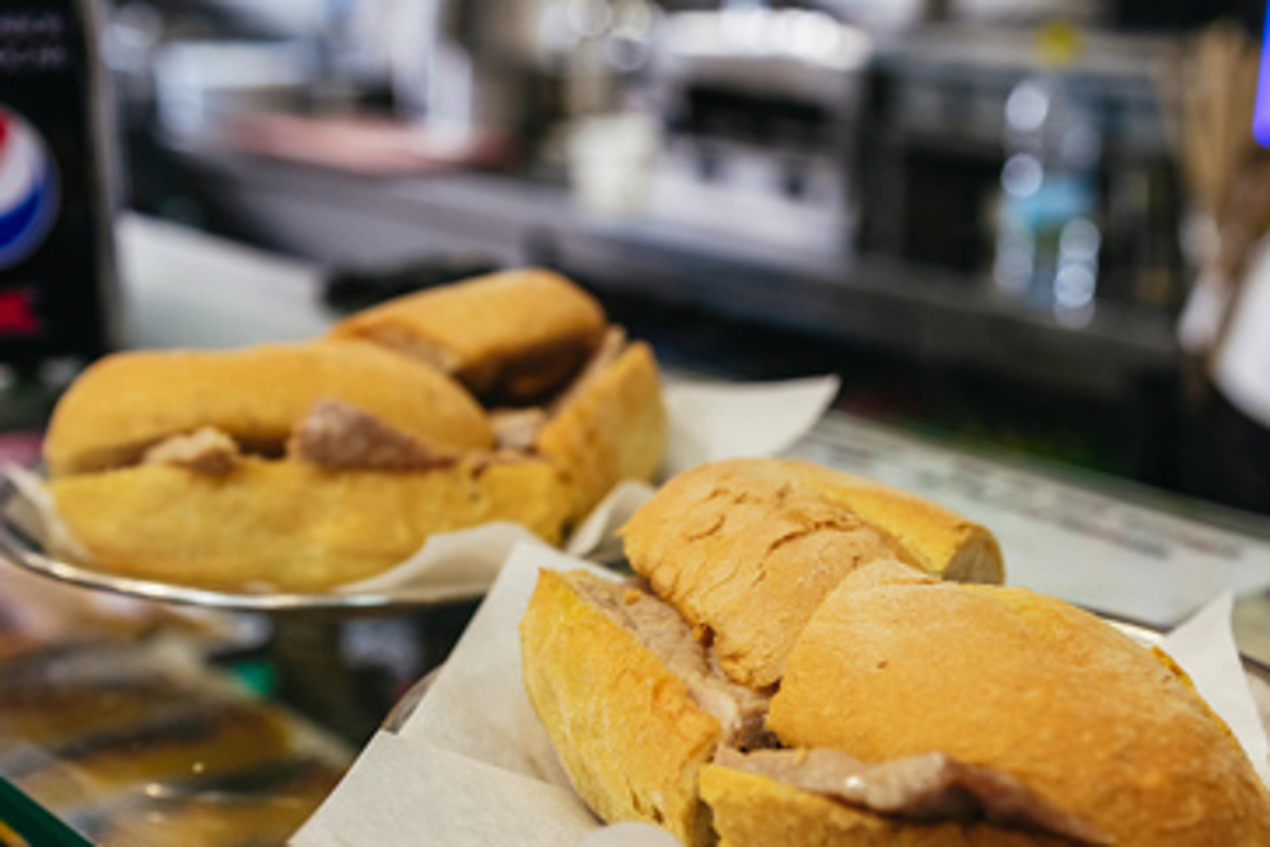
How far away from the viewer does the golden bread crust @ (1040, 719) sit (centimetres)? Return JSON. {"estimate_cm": 56.7}
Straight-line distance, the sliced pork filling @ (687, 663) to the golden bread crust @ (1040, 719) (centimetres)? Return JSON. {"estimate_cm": 11.7}
